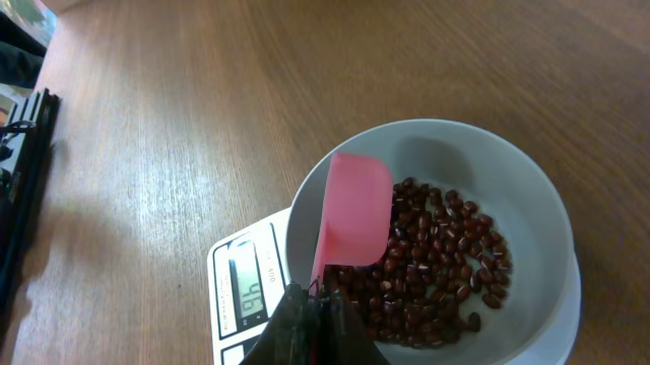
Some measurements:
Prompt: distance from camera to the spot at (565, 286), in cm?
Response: About 11.9 centimeters.

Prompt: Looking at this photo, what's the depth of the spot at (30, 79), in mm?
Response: The depth is 1330 millimeters.

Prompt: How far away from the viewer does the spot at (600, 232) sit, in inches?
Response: I'd estimate 7.9 inches.

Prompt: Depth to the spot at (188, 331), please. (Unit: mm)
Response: I'd estimate 247 millimeters.

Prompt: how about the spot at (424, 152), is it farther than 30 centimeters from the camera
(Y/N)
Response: N

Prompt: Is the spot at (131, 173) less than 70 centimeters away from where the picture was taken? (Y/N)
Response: Y

